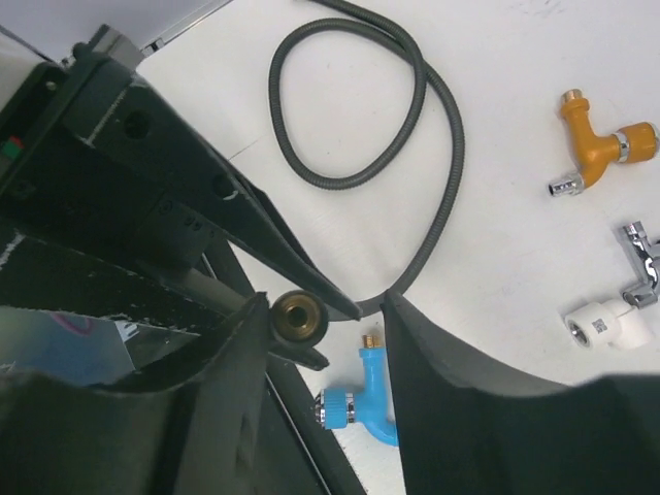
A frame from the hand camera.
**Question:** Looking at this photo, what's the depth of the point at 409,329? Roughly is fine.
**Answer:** About 0.10 metres.

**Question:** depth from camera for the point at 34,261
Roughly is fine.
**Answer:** That's 0.10 metres.

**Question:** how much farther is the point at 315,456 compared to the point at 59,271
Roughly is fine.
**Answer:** Roughly 0.30 metres farther from the camera.

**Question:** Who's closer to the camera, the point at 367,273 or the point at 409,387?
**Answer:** The point at 409,387, by the look of it.

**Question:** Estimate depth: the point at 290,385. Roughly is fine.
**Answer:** It's 0.43 metres away.

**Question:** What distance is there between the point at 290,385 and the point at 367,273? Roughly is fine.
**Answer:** roughly 0.15 metres

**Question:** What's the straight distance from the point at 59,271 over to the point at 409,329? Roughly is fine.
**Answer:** Estimated: 0.09 metres.

